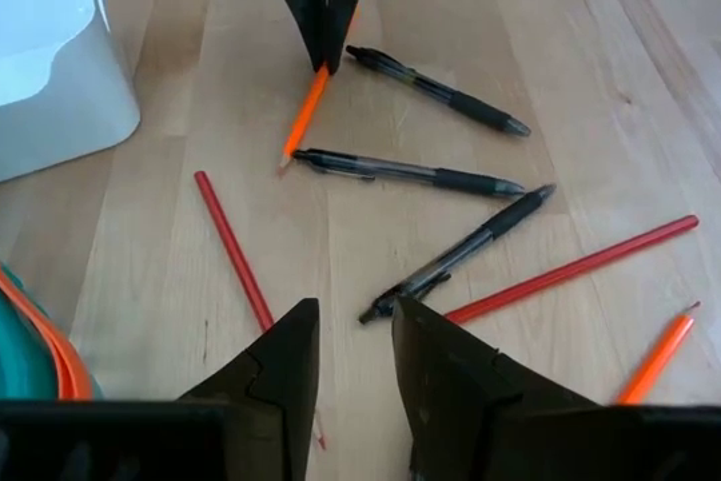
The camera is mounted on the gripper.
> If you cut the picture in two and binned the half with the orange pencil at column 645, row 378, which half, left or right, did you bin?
Right
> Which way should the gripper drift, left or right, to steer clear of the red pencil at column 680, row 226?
Left
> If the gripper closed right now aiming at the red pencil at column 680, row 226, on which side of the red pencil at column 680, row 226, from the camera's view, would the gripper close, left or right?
Left
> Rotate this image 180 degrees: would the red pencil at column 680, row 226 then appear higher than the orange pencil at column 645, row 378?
No
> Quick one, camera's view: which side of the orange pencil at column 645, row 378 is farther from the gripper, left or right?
Right
